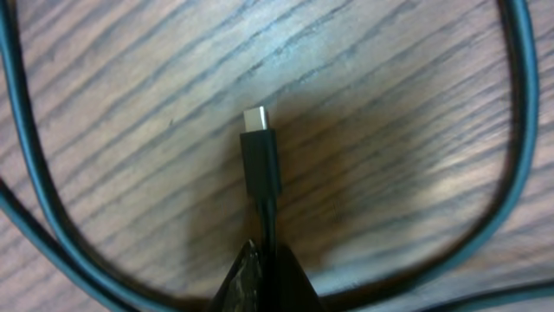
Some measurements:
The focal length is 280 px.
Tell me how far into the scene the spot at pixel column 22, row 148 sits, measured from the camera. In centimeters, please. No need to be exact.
10cm
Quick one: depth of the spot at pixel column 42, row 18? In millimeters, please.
95mm
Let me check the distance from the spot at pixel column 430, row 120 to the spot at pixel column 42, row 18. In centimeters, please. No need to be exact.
13cm
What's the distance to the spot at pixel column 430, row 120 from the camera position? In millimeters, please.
88mm
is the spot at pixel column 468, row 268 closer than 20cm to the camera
Yes
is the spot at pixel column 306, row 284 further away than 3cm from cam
Yes
